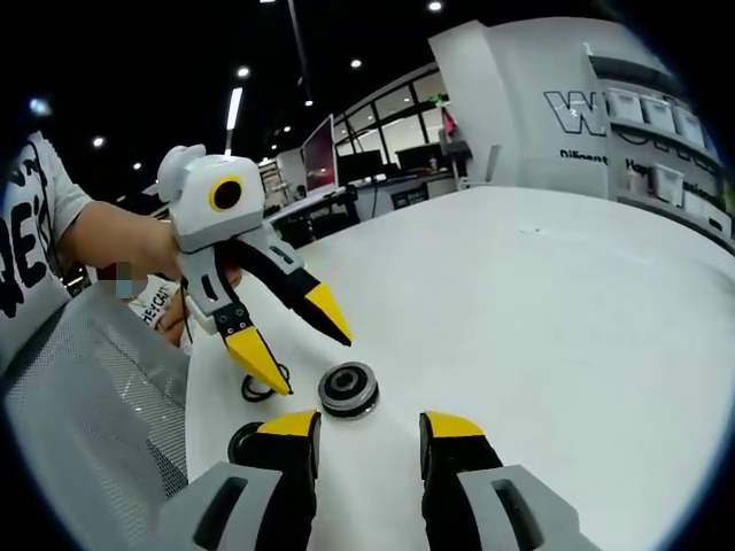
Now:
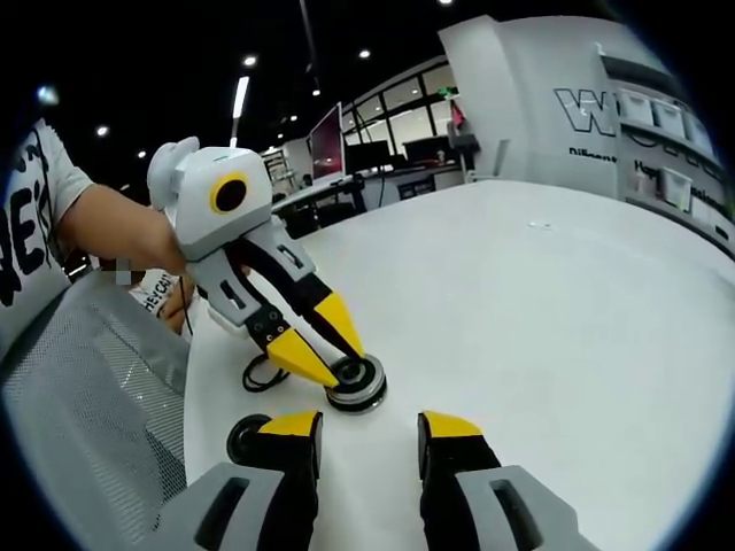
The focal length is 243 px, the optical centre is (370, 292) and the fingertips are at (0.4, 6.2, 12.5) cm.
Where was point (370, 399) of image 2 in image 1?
[362, 405]
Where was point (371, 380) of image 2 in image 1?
[363, 387]
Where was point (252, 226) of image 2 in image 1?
[245, 229]
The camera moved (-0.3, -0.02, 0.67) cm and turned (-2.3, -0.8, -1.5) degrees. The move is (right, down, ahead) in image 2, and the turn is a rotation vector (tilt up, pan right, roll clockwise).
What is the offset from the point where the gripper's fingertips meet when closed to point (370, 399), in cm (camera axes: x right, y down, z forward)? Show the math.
Match in image 1: (362, 405)
Lens distortion: small
With the camera's turn undone = (362, 405) rotated by (2.3, 0.8, 1.5) degrees = (363, 393)
Parallax in x = 363 - 370 = -7 px, too small to triangulate
Depth by eye ≈ 14.3 cm
Right of the camera ≈ -0.1 cm
Down from the camera ≈ 6.7 cm
Offset = (right, down, depth) - fingertips = (-0.1, 6.7, 14.3) - (0.4, 6.2, 12.5) = (-0.5, 0.5, 1.8) cm
Between the fingers? no
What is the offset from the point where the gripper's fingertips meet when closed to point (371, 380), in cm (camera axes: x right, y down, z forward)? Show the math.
Match in image 1: (363, 387)
Lens distortion: small
With the camera's turn undone = (363, 387) rotated by (2.3, 0.8, 1.5) degrees = (364, 376)
Parallax in x = 364 - 371 = -7 px, too small to triangulate
Depth by eye ≈ 14.9 cm
Right of the camera ≈ 0.0 cm
Down from the camera ≈ 5.6 cm
Offset = (right, down, depth) - fingertips = (0.0, 5.6, 14.9) - (0.4, 6.2, 12.5) = (-0.4, -0.6, 2.4) cm
Between the fingers? no
